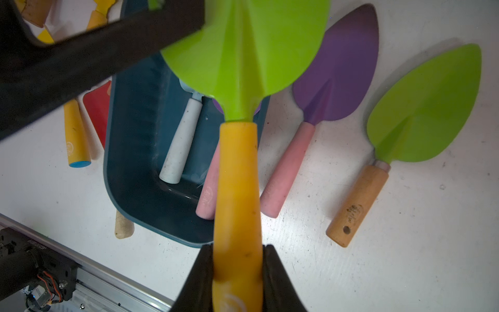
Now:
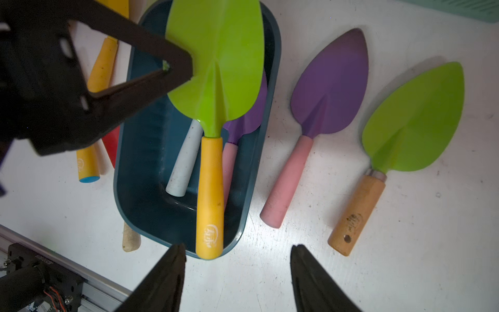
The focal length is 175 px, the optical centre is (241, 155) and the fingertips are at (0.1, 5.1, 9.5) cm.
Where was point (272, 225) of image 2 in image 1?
[269, 215]
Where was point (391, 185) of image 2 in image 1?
[394, 176]
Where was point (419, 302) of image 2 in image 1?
[414, 293]
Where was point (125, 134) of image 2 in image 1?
[115, 116]
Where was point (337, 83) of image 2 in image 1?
[343, 65]
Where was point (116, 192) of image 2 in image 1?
[107, 177]
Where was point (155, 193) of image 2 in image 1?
[148, 179]
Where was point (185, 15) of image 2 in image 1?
out of view
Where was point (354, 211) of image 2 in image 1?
[355, 202]
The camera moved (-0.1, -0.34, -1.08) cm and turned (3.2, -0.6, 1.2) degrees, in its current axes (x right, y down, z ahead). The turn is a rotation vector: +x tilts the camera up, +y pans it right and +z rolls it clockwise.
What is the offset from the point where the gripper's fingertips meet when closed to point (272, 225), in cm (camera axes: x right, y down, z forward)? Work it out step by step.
Same point in image 1: (269, 215)
Lens distortion: small
Corrected for the turn = (269, 215) rotated by (-3.2, 0.6, -1.2) degrees = (273, 226)
Disparity in x = 273 - 272 = 1 px, too small to triangulate
Estimated depth ≈ 19.1 cm
Right of the camera ≈ 3.4 cm
Down from the camera ≈ 7.1 cm
Offset = (right, down, depth) - fingertips = (3.4, 7.1, 19.1) - (0.1, 5.1, 9.5) = (3.3, 2.0, 9.6) cm
Between the fingers? no
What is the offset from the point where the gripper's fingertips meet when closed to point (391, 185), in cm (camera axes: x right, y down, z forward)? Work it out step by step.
Same point in image 1: (394, 176)
Lens distortion: small
Corrected for the turn = (394, 176) rotated by (-3.2, 0.6, -1.2) degrees = (399, 183)
Disparity in x = 399 - 391 = 8 px, too small to triangulate
Estimated depth ≈ 19.4 cm
Right of the camera ≈ 16.7 cm
Down from the camera ≈ 3.1 cm
Offset = (right, down, depth) - fingertips = (16.7, 3.1, 19.4) - (0.1, 5.1, 9.5) = (16.6, -2.0, 9.9) cm
Between the fingers? no
